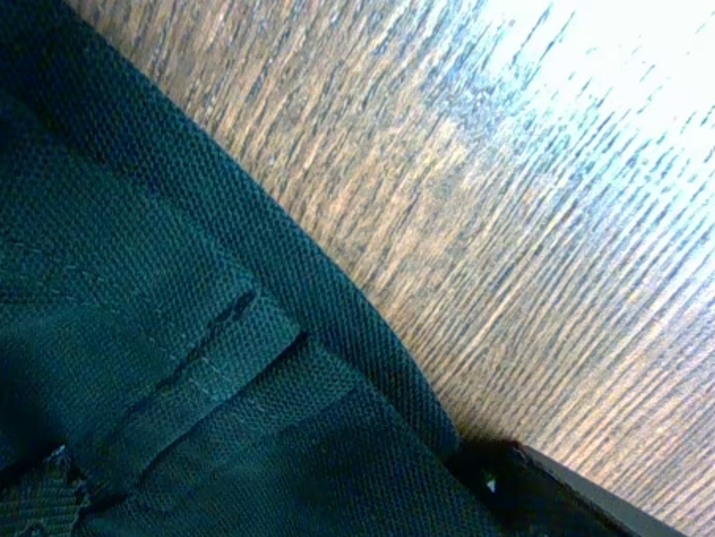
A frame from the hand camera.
Query: Is 1 inch more than the distance from the fingertips to the black fabric at (59,289)?
Result: no
